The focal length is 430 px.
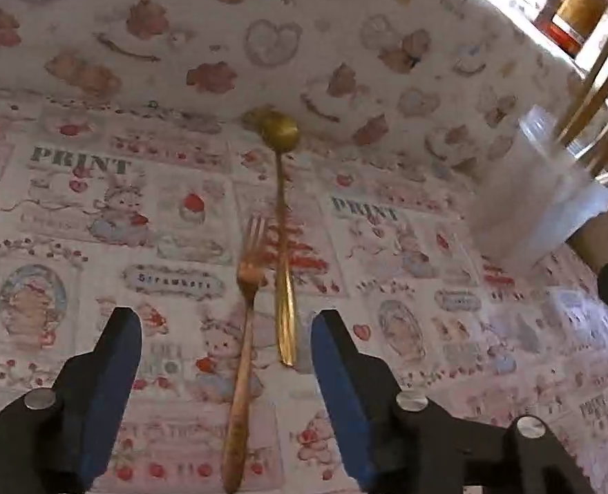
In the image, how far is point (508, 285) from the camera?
0.298 m

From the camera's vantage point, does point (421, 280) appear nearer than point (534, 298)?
Yes

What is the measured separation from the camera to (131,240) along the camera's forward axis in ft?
0.579

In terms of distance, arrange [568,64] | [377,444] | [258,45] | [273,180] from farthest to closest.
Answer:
[568,64] > [273,180] > [258,45] > [377,444]

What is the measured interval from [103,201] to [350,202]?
15.1 cm

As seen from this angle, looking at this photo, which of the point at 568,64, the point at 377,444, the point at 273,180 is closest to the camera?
the point at 377,444

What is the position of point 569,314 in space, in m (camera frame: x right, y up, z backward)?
(0.238, -0.063, -0.321)

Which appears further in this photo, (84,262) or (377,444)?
(84,262)

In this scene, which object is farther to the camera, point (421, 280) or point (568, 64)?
point (568, 64)

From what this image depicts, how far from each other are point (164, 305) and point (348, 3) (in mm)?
193

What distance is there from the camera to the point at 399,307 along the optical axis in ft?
0.745

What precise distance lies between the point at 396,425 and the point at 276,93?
22.4 cm

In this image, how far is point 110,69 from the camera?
206mm

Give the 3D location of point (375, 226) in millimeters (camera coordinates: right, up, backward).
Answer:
(45, 12, -264)

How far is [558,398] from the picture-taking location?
24.3 centimetres

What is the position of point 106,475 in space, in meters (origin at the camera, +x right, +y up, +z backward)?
(-0.060, -0.077, -0.113)

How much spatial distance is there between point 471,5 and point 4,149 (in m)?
0.301

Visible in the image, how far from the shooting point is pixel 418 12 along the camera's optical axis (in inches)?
9.23

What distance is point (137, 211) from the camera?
0.616 feet

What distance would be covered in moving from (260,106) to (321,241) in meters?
0.097

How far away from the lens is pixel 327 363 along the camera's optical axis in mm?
104

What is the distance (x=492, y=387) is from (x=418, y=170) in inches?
7.48

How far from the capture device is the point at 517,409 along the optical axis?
0.219 meters
